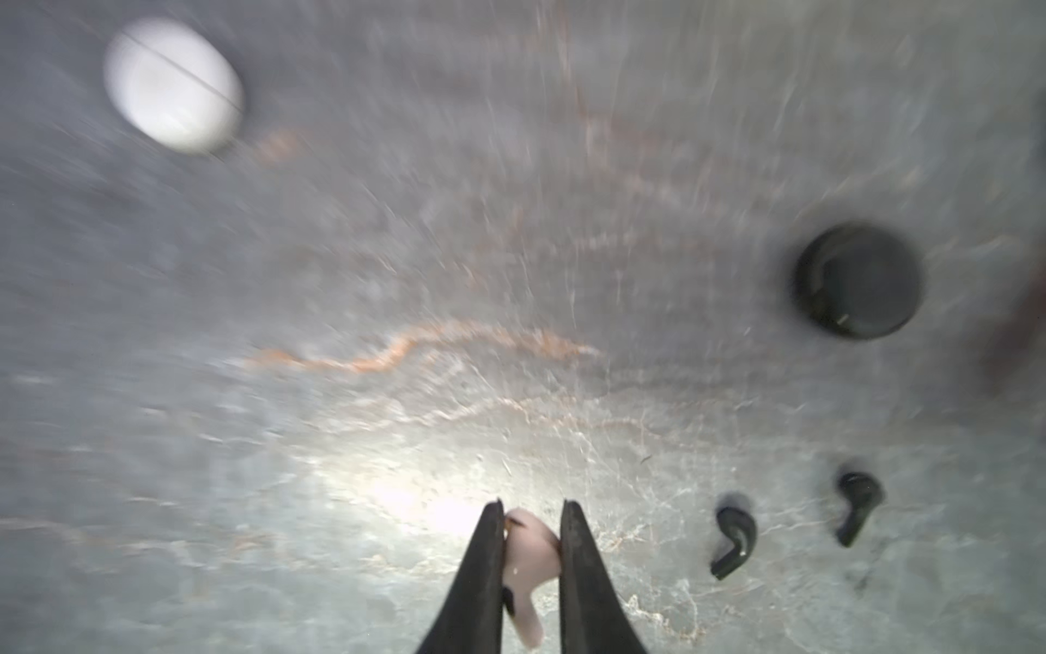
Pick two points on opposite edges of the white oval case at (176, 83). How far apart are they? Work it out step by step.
Physical span: about 5.0 cm
Opposite edges: (141, 132), (208, 41)
Apparent span = sqrt((208 - 141)^2 + (132 - 41)^2) = 113 px
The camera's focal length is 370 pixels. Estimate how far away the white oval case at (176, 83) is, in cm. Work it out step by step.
Depth = focal length * physical span / apparent span = 370 * 5.0 / 113 = 16.4 cm
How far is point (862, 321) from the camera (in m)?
0.158
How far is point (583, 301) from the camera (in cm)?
17.8
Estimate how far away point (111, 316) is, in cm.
18.6
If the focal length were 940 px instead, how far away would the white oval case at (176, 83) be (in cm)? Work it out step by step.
Depth = focal length * physical span / apparent span = 940 * 5.0 / 113 = 41.6 cm
